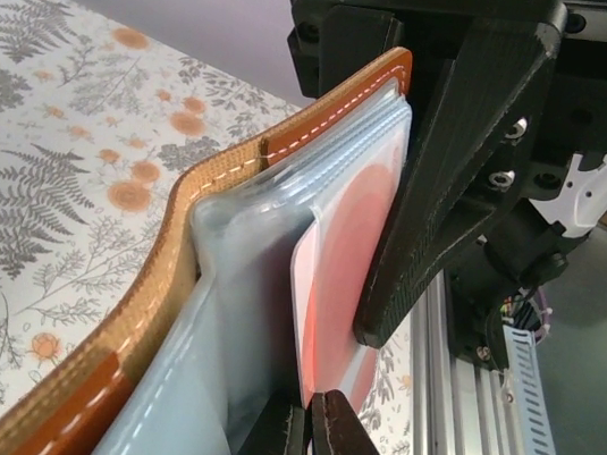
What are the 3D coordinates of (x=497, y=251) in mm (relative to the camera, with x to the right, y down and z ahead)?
(205, 25, 520)

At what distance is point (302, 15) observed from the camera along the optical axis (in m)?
0.139

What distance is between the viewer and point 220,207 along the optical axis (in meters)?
0.068

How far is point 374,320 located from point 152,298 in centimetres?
6.3

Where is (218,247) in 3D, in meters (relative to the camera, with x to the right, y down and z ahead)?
(-0.011, 0.003, 0.066)

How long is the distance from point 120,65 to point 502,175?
58.3 centimetres

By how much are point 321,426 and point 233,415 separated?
0.014 meters

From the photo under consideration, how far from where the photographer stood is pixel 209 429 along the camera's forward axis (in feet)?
0.224

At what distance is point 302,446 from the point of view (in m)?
0.074

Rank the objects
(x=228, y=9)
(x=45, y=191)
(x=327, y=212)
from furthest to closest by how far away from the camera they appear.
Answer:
(x=228, y=9) > (x=45, y=191) > (x=327, y=212)

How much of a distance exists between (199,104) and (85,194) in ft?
0.710

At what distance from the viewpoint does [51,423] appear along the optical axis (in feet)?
0.164

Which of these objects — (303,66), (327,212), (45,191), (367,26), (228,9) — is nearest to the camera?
(327,212)

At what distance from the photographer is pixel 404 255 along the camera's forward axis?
111 millimetres

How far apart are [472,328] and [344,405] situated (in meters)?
0.499

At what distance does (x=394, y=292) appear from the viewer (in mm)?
112

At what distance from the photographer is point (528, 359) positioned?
55.5 centimetres

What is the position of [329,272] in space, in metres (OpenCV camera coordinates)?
(0.005, 0.009, 0.092)

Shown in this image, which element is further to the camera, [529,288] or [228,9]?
[228,9]

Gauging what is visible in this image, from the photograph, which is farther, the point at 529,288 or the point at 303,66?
the point at 529,288

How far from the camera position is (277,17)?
2.334ft

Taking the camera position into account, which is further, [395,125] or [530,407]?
[530,407]
